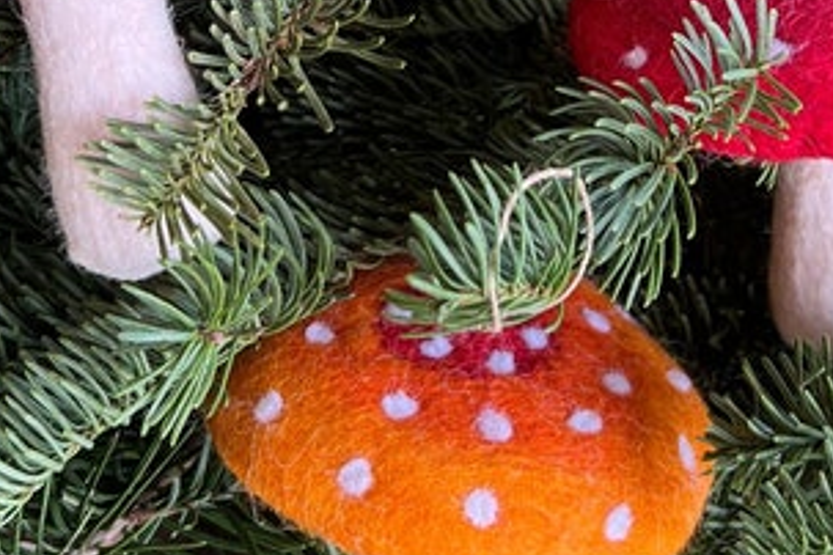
The real-world distance between the white mushroom stem at (94, 39) and the orange mushroom cap at (474, 438) is approximately 8 centimetres.
